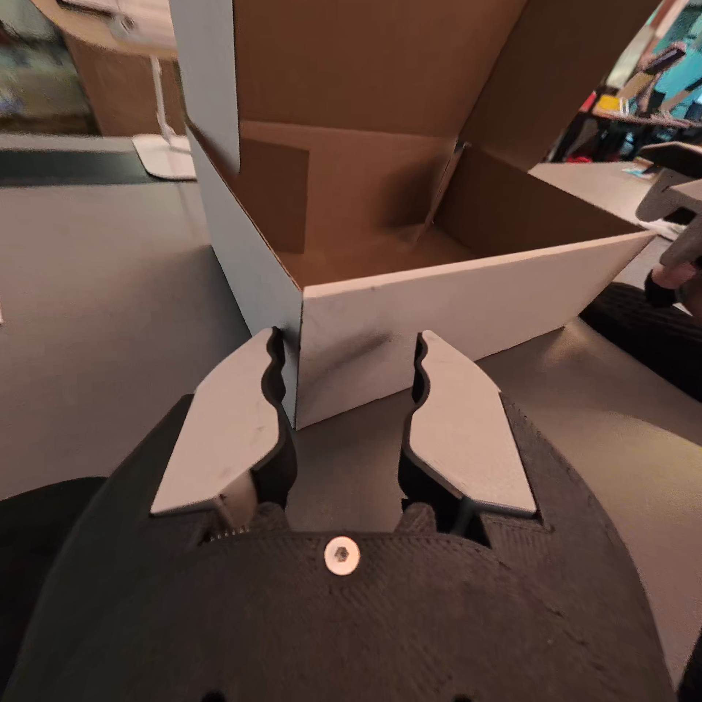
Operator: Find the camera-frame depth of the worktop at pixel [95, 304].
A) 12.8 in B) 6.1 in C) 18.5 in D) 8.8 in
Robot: D
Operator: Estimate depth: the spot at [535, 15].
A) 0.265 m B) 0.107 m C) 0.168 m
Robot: A
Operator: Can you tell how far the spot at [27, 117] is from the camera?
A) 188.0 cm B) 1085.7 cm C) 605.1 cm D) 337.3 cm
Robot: A
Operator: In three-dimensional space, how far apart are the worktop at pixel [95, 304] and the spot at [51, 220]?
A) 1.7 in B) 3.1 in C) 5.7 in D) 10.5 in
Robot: C
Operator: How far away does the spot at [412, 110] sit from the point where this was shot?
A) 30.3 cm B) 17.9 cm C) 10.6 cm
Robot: A
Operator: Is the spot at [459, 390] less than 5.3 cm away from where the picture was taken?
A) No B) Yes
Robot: A
